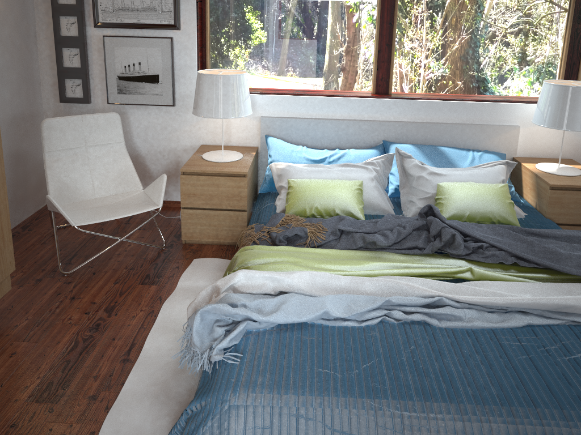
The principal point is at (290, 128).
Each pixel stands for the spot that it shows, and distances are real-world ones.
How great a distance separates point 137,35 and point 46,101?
0.87m

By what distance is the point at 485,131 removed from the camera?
357 centimetres

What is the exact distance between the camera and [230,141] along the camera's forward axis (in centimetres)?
372

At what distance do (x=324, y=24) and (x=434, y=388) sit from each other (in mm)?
2587

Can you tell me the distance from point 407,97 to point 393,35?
1.53 ft

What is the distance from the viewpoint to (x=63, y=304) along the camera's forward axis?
254 centimetres

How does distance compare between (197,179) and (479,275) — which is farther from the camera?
(197,179)

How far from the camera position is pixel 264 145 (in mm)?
3673

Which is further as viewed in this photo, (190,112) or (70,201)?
(190,112)

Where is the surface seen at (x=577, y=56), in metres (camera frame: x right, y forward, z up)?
(2.08, 3.59, 0.51)

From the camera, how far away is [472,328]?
6.34 feet

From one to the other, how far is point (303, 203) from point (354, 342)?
113 centimetres

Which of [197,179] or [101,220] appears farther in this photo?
[197,179]

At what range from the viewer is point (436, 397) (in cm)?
159

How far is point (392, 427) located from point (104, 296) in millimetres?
1717

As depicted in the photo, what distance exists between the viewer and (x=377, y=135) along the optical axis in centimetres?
361

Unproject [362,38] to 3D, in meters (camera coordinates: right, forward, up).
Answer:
(0.53, 3.64, 0.66)

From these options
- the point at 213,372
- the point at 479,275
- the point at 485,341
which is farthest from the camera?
the point at 479,275

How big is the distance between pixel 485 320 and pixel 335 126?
6.14ft

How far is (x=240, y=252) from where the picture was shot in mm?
2408

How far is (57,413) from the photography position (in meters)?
1.86

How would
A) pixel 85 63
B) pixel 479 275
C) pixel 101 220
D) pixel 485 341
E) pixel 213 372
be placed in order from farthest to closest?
pixel 85 63, pixel 101 220, pixel 479 275, pixel 485 341, pixel 213 372

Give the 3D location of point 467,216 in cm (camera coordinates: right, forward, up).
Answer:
(102, 285, -51)
